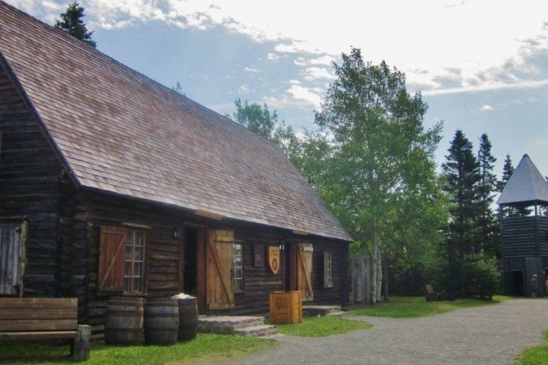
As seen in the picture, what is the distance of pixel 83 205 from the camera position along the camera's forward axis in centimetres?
1188

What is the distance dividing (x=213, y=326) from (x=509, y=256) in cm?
3145

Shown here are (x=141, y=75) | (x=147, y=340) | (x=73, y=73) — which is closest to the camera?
(x=147, y=340)

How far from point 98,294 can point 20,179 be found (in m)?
2.95

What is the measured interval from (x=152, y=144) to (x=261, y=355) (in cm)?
752

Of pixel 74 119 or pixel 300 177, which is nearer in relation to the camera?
pixel 74 119

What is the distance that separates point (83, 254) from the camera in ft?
38.5

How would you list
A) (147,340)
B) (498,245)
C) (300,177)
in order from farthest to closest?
(498,245)
(300,177)
(147,340)

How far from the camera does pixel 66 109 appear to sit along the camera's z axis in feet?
43.5

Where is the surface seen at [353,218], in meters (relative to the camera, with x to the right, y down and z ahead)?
(4.00, 1.83, 28.48)

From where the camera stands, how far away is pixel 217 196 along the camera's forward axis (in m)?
16.8

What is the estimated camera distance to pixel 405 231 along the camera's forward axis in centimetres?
2893

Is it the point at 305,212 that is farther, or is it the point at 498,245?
the point at 498,245

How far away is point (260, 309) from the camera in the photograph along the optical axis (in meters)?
18.5

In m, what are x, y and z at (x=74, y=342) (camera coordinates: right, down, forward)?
(-3.30, 2.66, 9.57)

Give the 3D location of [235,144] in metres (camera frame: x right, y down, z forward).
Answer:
(-1.52, -1.51, 22.77)

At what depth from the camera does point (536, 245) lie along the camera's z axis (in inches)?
1498

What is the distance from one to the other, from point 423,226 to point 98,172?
818 inches

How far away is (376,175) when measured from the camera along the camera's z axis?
28489 millimetres

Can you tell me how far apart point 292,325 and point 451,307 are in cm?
1165

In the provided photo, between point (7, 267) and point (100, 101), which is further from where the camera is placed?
point (100, 101)

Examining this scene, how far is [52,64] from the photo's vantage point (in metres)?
14.5

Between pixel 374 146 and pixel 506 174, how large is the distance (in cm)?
5004
